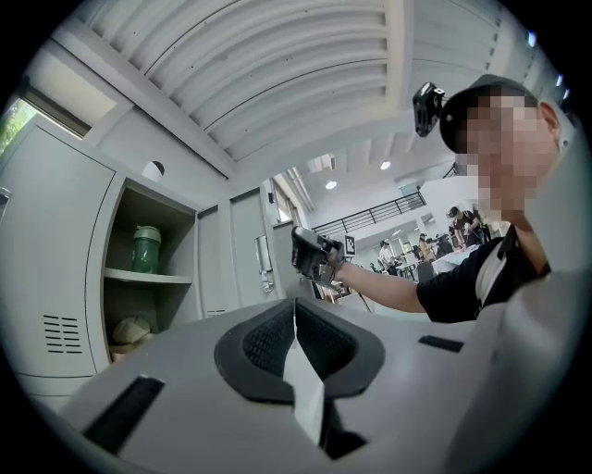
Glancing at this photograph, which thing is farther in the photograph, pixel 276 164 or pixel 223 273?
pixel 276 164

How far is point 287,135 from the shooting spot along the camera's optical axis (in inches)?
49.73

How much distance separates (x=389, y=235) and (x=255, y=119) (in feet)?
23.219

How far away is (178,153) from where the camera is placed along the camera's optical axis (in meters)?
0.811

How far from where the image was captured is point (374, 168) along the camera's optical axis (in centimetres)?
575.3

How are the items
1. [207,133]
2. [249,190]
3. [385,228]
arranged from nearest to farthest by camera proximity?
[249,190]
[207,133]
[385,228]

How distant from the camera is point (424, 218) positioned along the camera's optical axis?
531.4 centimetres

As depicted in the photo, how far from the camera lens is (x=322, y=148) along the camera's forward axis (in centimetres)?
124.5

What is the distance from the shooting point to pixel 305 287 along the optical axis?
22.45 inches

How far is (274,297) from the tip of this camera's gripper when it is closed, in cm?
22.3

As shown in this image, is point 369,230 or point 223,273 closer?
point 223,273

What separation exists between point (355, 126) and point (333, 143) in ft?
0.896

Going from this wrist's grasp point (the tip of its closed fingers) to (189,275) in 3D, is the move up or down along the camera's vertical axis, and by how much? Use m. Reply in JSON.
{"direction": "down", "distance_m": 0.081}

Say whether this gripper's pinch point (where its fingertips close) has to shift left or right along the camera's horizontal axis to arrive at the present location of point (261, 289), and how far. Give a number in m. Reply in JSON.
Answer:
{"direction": "left", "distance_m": 0.090}

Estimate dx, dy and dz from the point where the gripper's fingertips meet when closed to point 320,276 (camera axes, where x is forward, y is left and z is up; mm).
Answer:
(219, -53, -50)

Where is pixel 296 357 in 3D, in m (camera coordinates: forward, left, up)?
(0.607, -0.005, -0.667)

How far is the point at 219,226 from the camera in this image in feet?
1.272

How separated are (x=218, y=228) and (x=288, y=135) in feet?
4.376

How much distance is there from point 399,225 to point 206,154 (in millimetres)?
7182

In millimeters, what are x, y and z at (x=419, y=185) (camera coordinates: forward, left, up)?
(5366, -6137, 2411)

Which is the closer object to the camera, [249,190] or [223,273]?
[223,273]

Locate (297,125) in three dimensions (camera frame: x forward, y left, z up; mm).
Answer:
(1190, -18, 1089)

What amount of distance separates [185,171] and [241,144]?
66.0 cm

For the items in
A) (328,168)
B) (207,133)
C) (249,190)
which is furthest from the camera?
(328,168)

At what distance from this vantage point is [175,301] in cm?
38.4

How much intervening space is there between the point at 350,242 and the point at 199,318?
0.469 meters

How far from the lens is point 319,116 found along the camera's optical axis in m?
1.130
